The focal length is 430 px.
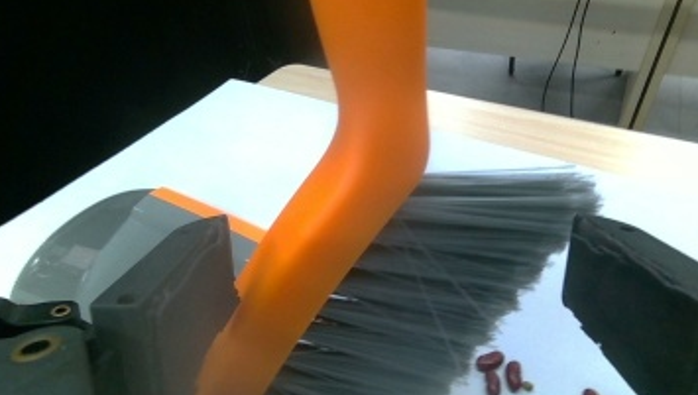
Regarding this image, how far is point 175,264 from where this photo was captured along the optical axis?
0.246 feet

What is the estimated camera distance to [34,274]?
284mm

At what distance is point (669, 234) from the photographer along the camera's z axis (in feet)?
0.92

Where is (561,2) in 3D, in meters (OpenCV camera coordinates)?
(0.602, -0.551, 1.203)

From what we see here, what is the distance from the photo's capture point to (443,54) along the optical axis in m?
1.95

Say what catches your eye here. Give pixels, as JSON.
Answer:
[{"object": "orange handle", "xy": [356, 171]}, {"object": "grey bristles", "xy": [455, 260]}]

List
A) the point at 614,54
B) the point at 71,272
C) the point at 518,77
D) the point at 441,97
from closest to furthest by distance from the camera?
the point at 71,272, the point at 441,97, the point at 614,54, the point at 518,77

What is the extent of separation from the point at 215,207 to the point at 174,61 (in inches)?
24.12

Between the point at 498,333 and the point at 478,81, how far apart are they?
164.6 centimetres

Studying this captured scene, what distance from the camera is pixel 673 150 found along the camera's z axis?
372mm

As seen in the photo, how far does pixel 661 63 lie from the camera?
118.2 cm

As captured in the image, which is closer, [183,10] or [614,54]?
[183,10]

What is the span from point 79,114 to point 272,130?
47.6 cm

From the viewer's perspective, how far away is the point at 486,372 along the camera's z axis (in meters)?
0.23

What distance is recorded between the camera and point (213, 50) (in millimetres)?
931

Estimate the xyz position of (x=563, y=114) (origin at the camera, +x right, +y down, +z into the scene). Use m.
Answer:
(0.749, -0.288, 1.477)

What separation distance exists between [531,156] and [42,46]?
72.0 cm

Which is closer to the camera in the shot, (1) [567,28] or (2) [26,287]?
(2) [26,287]
